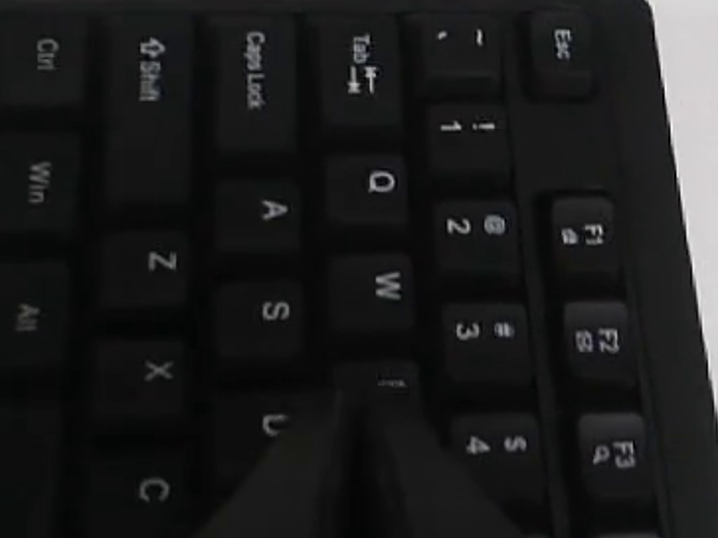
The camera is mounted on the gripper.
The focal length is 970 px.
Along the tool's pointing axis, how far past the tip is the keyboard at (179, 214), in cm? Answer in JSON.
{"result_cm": 5.9}

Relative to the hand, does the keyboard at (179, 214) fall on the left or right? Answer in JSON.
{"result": "left"}

